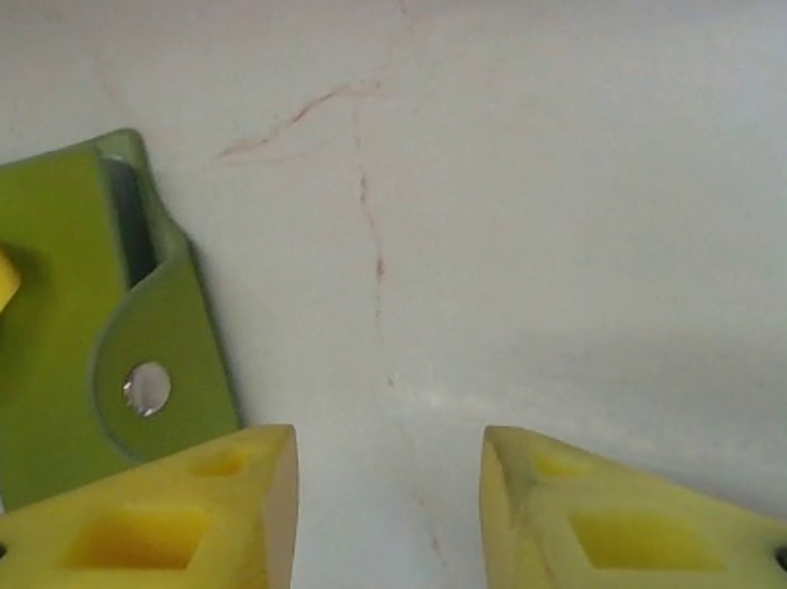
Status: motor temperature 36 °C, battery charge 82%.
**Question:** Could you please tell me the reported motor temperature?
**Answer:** The reported motor temperature is 36 °C.

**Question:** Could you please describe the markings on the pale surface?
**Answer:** The pale surface has thin, uneven reddish lines running across it.

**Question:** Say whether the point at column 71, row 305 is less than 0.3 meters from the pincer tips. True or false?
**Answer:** true

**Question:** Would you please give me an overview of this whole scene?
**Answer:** Two yellow gripper fingers reach in from the bottom of the view, over a pale surface with faint reddish marks. On the left is a green object with a rounded flap and a shiny round metal snap or stud. A small piece of something yellow also shows at the left edge.

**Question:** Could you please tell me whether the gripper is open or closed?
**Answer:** It is open.

